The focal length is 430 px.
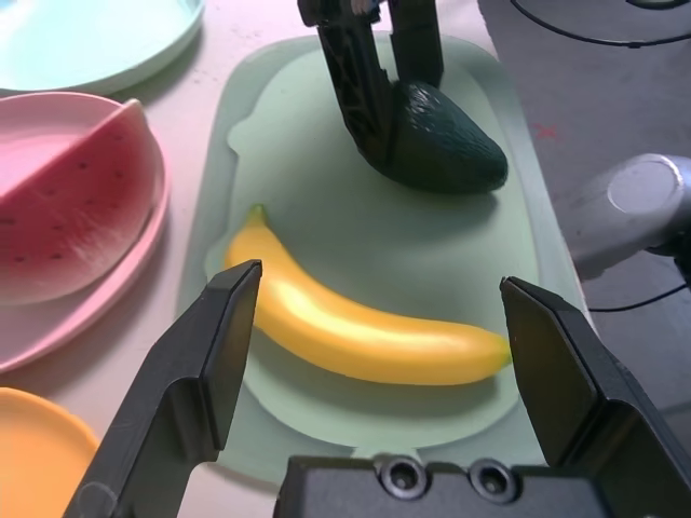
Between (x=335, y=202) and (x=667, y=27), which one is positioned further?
(x=667, y=27)

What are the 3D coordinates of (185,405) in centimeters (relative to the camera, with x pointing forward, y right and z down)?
(8.0, -3.0, 2.7)

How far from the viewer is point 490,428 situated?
0.653 ft

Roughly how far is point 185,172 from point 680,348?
93.3 centimetres

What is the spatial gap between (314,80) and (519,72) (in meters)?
1.145

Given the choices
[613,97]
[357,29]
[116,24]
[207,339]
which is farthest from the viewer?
[613,97]

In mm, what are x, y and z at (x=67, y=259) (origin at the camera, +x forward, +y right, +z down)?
(219, -142, -2)

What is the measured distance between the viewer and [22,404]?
200mm

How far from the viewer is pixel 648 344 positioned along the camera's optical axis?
81.2cm

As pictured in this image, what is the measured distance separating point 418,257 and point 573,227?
34.6cm

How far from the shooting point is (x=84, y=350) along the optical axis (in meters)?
0.229

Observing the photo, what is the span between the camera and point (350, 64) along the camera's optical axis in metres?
0.203

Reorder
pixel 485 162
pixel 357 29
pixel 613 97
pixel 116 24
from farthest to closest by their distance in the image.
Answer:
pixel 613 97 → pixel 116 24 → pixel 485 162 → pixel 357 29

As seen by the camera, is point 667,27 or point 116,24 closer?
point 116,24

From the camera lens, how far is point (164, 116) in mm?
317

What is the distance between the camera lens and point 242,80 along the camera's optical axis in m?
0.330

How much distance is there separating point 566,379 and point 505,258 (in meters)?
0.163

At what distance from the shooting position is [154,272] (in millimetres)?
251

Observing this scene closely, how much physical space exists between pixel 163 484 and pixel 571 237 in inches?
20.95

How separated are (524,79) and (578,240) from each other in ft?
3.023

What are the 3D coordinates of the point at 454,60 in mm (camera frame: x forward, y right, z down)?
(327, 85, -155)

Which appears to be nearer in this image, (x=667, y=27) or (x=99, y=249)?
(x=99, y=249)

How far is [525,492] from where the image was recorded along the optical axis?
2.28 inches
